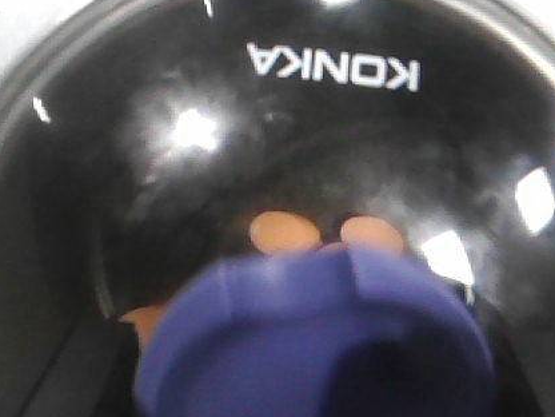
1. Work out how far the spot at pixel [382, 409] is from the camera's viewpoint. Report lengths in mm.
106 mm.
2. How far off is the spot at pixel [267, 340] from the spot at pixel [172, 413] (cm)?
1.8 cm.
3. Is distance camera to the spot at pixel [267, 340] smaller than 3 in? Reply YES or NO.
NO.
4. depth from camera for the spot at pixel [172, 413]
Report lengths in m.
0.102 m.
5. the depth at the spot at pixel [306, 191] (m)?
0.223 m.
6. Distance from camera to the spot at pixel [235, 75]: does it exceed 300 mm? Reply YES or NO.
NO.
